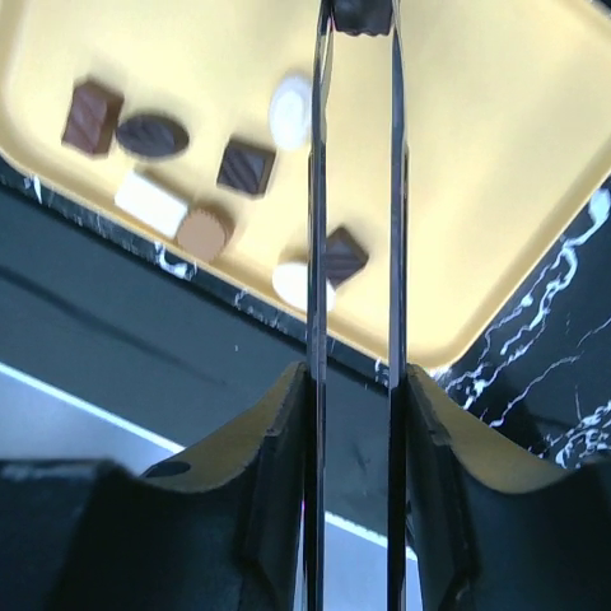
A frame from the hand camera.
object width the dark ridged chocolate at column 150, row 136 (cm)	2.3
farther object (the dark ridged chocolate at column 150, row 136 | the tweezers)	dark ridged chocolate
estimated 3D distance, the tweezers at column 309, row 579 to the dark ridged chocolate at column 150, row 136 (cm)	23.3
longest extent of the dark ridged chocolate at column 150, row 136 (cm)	3.6
